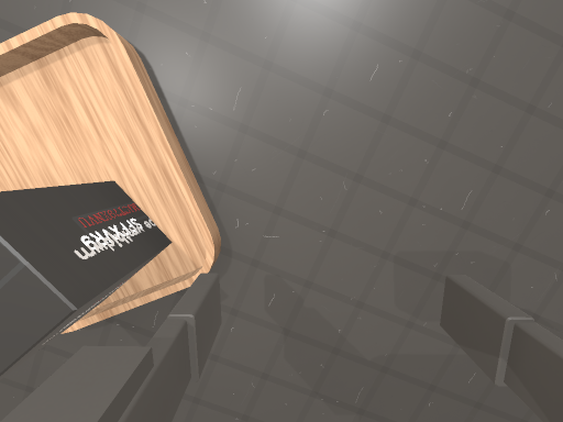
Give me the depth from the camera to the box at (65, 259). 101 millimeters
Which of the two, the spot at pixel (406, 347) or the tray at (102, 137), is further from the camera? the spot at pixel (406, 347)
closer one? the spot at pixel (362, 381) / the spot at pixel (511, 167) the spot at pixel (511, 167)
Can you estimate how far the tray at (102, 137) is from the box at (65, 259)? 92 millimeters
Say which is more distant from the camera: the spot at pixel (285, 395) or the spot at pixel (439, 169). the spot at pixel (285, 395)
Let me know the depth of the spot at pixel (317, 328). 187 millimeters
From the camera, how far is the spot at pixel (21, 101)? 157 millimeters
